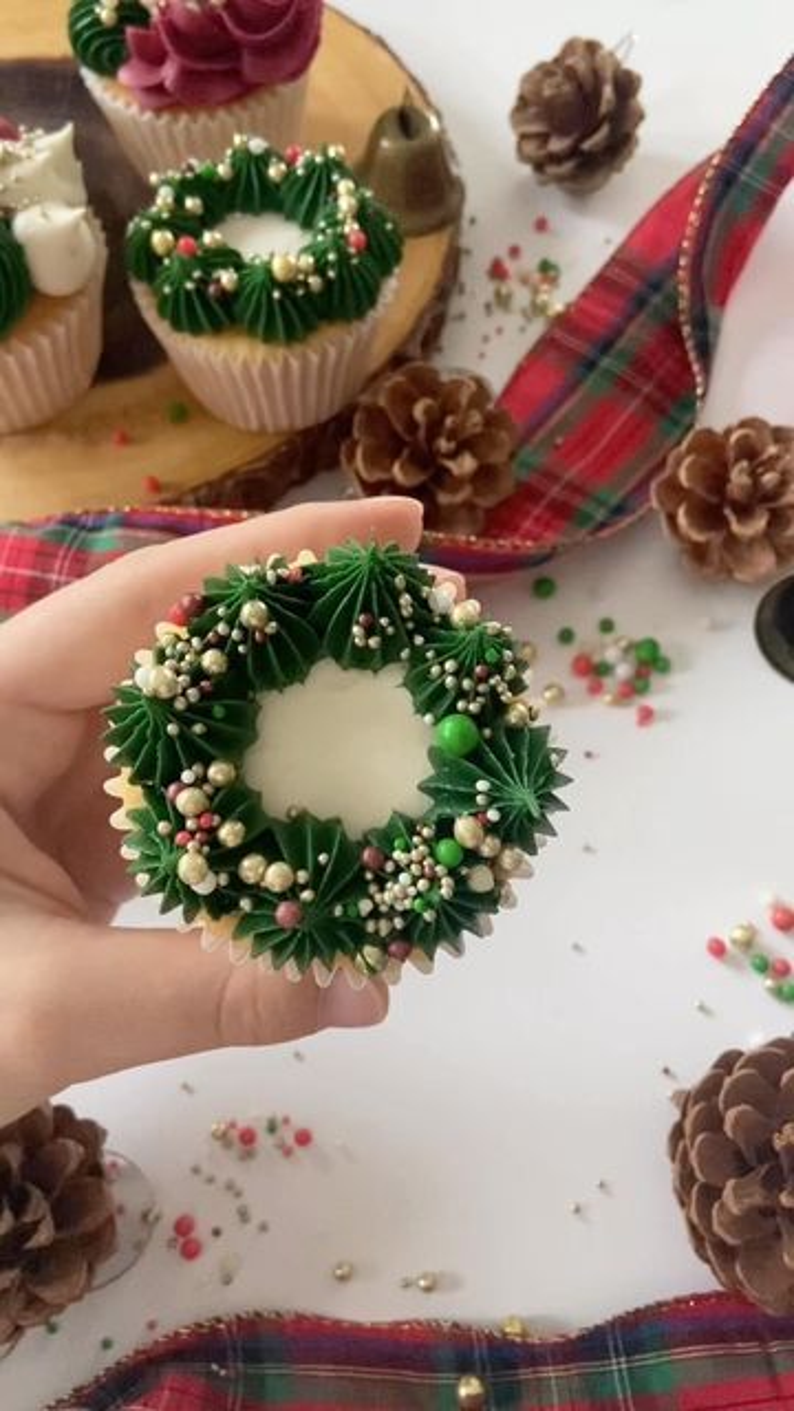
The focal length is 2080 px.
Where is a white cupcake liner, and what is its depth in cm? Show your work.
Position in the image: (272, 369)
Edges: (175, 367), (367, 373)
Size in the image = √((367 - 175)² + (373 - 367)²) = 192 px
Real size ≈ 4.5 cm
Depth = focal length · real size / size in the image = 2080 · 4.5 / 192 = 48.8 cm
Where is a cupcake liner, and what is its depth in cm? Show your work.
Position in the image: (241, 949)
Edges: (113, 825), (395, 984)
Size in the image = √((395 - 113)² + (984 - 825)²) = 324 px
Real size ≈ 5.6 cm
Depth = focal length · real size / size in the image = 2080 · 5.6 / 324 = 36.0 cm
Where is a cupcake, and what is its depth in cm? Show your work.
Position in the image: (329, 763)
Edges: (117, 693), (541, 838)
Size in the image = √((541 - 117)² + (838 - 693)²) = 448 px
Real size ≈ 7.6 cm
Depth = focal length · real size / size in the image = 2080 · 7.6 / 448 = 35.3 cm
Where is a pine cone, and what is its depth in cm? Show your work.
Position in the image: (433, 444)
Edges: (360, 397), (510, 492)
Size in the image = √((510 - 360)² + (492 - 397)²) = 178 px
Real size ≈ 4.1 cm
Depth = focal length · real size / size in the image = 2080 · 4.1 / 178 = 47.9 cm
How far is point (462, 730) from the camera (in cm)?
34.9
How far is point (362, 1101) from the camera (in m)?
0.446
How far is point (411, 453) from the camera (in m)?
0.481
